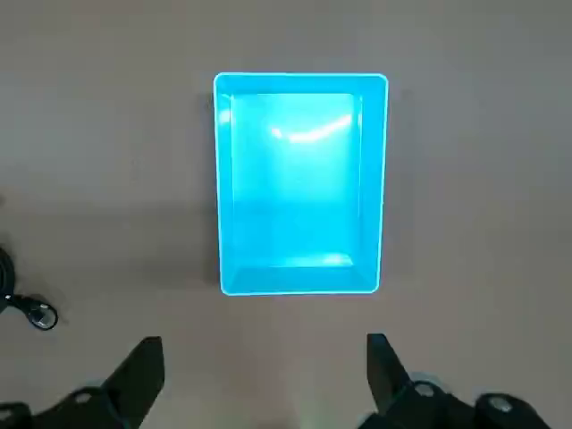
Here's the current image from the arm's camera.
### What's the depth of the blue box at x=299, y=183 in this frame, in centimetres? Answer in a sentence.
The camera sees the blue box at x=299, y=183 at a depth of 59.4 centimetres.

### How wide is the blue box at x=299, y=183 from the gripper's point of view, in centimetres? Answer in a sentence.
The blue box at x=299, y=183 is roughly 24.4 centimetres across.

